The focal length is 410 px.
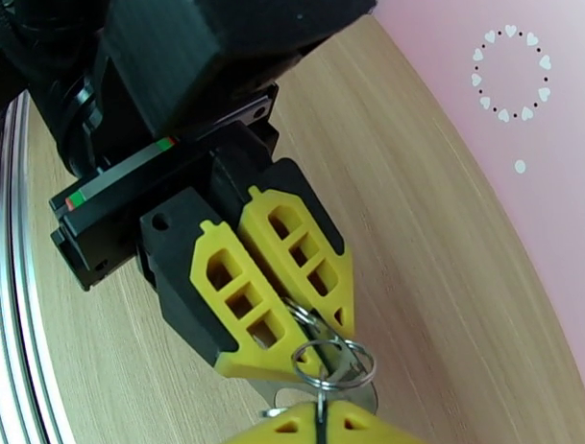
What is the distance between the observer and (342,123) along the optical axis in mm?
602

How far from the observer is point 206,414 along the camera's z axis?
0.36 metres

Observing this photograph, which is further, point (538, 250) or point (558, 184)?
point (538, 250)

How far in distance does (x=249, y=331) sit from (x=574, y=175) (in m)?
0.60

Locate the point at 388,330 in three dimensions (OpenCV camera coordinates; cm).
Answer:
(11.3, 12.9, 46.0)

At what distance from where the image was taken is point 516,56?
1.805 ft

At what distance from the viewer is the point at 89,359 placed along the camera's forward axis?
0.34 meters

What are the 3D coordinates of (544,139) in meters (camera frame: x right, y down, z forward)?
(0.401, -0.133, 0.543)

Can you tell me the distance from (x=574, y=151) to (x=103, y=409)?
2.304 feet

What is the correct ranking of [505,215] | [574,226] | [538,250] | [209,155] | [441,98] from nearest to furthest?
[209,155]
[574,226]
[538,250]
[505,215]
[441,98]

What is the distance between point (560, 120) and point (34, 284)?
29.34 inches

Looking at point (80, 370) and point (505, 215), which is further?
point (505, 215)

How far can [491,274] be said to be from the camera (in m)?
0.55

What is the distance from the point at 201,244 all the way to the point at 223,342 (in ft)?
0.10

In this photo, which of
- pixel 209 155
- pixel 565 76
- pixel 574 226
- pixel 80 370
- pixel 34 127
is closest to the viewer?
pixel 209 155

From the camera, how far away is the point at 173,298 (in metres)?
0.12

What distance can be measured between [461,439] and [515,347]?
0.559ft

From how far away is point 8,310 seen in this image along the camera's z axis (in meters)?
0.34

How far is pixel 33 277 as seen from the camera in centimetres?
36.5

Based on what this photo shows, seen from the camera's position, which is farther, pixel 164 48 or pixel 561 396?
pixel 561 396

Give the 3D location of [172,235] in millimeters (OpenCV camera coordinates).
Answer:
(-36, 4, 119)

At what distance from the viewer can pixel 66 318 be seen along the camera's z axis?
356 millimetres

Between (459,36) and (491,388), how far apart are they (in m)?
0.60
